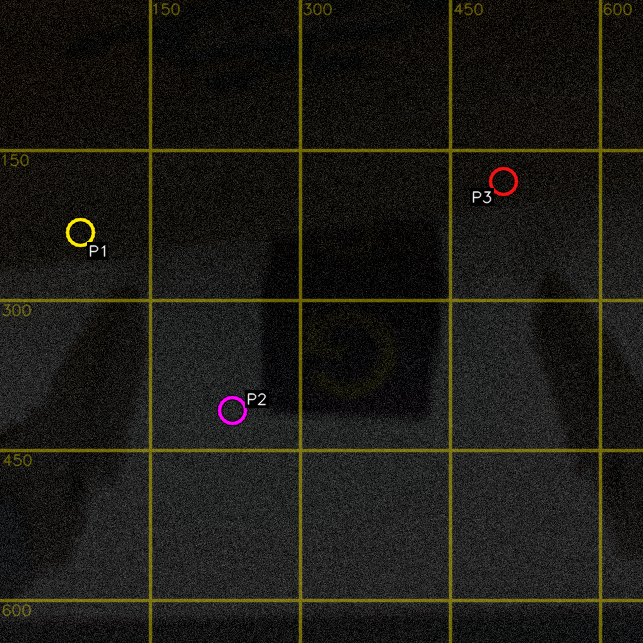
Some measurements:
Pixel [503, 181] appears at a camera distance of 12 cm.
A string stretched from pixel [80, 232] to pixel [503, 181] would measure 6 cm.
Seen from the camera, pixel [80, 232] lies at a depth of 13 cm.
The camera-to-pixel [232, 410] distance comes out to 21 cm.
